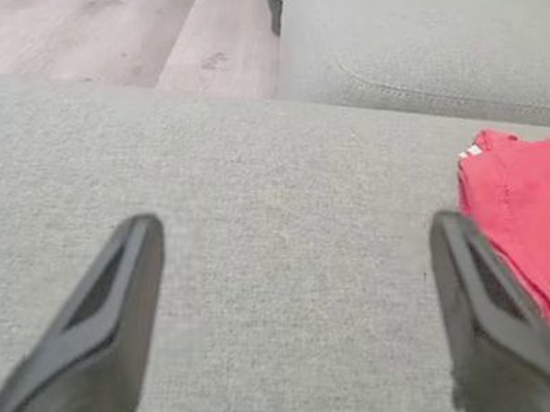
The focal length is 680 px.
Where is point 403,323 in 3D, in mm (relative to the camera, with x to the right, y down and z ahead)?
(49, 45, 263)

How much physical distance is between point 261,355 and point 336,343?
0.094 ft

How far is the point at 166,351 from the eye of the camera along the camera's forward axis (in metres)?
0.240

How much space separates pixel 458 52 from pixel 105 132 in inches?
17.41

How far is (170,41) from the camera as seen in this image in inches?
68.00

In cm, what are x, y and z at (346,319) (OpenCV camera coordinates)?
(2.7, 4.3, 26.2)

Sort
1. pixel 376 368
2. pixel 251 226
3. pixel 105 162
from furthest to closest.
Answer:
pixel 105 162 → pixel 251 226 → pixel 376 368

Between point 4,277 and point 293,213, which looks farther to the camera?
point 293,213

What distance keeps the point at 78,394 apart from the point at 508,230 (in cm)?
24.3

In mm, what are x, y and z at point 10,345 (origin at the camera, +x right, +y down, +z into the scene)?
(-91, 48, 236)

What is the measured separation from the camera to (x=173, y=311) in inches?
10.13

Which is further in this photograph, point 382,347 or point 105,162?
point 105,162

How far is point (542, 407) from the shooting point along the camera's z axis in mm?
71

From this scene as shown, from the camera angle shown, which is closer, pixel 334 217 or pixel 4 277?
pixel 4 277

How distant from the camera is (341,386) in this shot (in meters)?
0.235

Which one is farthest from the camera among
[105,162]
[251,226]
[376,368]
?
[105,162]

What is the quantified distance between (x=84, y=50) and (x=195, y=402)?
1.502 metres

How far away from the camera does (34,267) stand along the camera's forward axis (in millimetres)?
272

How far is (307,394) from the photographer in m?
0.230

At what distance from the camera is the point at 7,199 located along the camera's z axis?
31.2cm

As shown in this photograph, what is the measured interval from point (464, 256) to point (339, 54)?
649mm

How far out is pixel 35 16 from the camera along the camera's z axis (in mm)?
1784

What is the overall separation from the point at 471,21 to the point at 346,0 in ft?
0.583
